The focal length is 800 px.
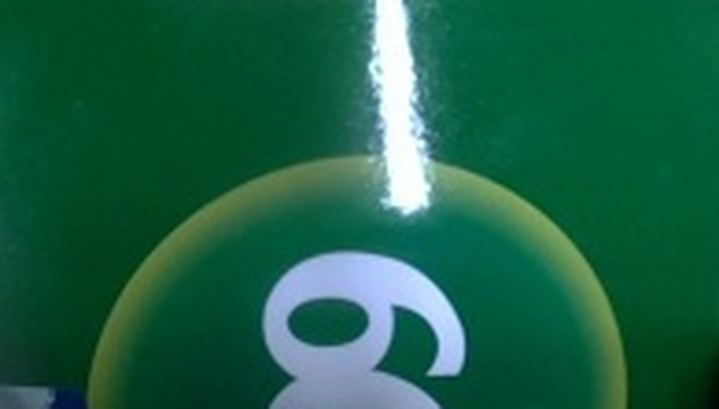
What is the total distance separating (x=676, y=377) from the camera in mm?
84

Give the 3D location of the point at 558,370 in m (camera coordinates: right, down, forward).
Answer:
(0.019, 0.017, 0.081)

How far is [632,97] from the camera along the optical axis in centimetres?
7.8

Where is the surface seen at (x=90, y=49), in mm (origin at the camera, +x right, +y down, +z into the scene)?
(-25, -14, 72)

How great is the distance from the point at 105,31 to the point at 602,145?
4.7cm

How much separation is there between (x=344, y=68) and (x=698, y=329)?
4.4 cm

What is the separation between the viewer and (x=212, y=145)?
7.4cm

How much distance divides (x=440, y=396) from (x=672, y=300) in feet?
0.080

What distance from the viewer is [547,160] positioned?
7.8 cm

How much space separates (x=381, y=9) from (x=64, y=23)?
0.093ft

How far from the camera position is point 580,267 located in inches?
3.14

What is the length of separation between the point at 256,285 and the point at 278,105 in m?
0.017

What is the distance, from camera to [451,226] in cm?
7.7

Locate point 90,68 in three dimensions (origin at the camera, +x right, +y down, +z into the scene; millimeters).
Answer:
(-25, -12, 72)

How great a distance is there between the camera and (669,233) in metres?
0.081

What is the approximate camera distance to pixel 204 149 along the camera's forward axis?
74 mm

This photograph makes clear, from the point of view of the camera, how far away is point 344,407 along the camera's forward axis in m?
0.078
